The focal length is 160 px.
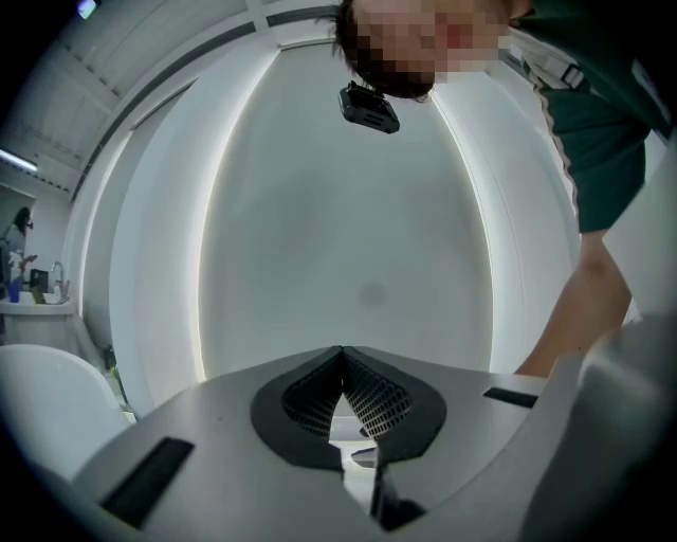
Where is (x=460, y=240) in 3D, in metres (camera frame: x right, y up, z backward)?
(0.288, 0.073, -0.324)

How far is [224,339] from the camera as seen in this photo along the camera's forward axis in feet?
1.073

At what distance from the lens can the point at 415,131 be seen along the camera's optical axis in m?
0.359

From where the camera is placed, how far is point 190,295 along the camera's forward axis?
1.032 feet

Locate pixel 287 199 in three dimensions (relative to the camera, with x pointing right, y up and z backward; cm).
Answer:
(-12.4, 17.1, -35.2)

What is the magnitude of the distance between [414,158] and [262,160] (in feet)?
1.348

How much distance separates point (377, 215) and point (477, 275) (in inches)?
11.20

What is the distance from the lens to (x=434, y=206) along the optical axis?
33.4 centimetres

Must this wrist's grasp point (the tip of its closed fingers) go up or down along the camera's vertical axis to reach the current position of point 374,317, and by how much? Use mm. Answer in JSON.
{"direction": "down", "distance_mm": 42}

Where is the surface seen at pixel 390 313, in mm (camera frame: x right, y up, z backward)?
(107, -89, -320)

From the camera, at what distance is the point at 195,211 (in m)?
0.323

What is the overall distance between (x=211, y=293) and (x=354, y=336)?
0.364 meters

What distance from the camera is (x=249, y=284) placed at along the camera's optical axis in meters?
0.337

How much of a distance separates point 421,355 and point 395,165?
457mm

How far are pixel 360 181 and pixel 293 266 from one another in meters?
0.251

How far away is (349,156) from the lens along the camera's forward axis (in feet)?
1.174

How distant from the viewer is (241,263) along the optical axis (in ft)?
1.121

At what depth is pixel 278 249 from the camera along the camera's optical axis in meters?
0.341

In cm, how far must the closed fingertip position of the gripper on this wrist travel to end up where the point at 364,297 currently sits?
22.0

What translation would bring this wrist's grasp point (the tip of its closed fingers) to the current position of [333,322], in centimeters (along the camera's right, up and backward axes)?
(-2.0, -5.3, -21.4)

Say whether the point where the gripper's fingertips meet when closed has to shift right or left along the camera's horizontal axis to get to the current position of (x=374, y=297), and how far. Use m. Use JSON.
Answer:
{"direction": "right", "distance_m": 0.066}

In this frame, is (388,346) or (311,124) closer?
(388,346)

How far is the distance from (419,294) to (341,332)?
0.607 ft
